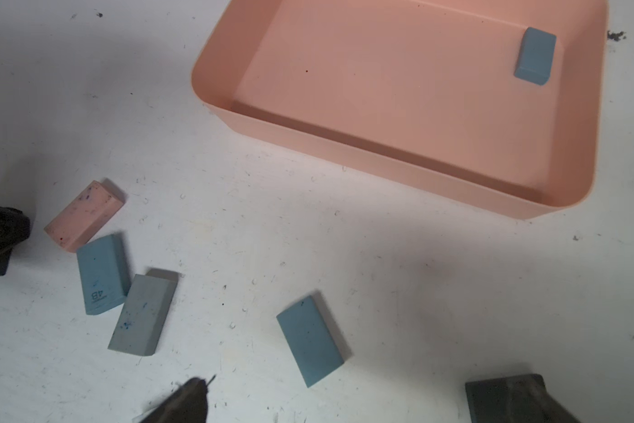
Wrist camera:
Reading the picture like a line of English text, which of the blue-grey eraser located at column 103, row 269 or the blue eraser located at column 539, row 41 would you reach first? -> the blue-grey eraser
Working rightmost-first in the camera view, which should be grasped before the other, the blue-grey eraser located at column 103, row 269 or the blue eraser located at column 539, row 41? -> the blue eraser
